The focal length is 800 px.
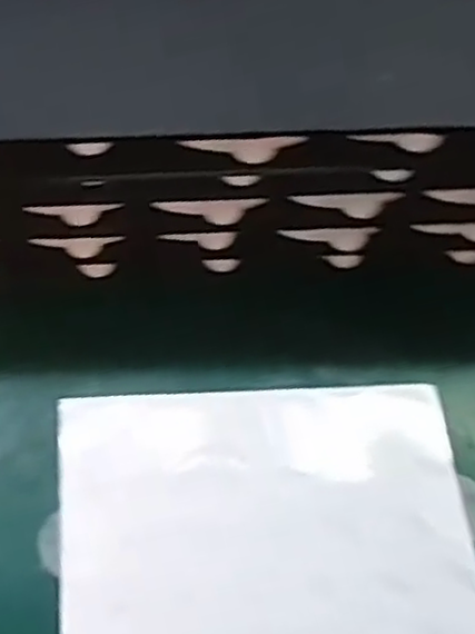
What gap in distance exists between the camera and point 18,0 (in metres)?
0.290

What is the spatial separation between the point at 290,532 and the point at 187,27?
8.28 inches

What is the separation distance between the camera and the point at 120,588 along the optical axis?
337 millimetres

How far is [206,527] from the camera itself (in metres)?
0.349

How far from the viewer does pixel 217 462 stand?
0.355 m

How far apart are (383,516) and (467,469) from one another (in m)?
0.049

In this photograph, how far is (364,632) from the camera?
0.339m

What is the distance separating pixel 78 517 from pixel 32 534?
0.020 meters

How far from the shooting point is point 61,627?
326 millimetres

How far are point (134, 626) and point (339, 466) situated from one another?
10.9 cm

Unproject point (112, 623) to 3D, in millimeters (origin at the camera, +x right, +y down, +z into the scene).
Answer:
(-52, 125, 332)

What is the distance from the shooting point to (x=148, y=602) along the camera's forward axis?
1.107 feet

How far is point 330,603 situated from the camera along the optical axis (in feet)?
1.124

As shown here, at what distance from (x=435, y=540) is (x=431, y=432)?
0.149ft

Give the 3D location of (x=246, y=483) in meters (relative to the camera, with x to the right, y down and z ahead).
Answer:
(0.002, 0.071, 0.354)

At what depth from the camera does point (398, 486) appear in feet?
1.191

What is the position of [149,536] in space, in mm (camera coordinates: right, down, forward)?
(-39, 93, 346)

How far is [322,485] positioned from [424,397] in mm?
64
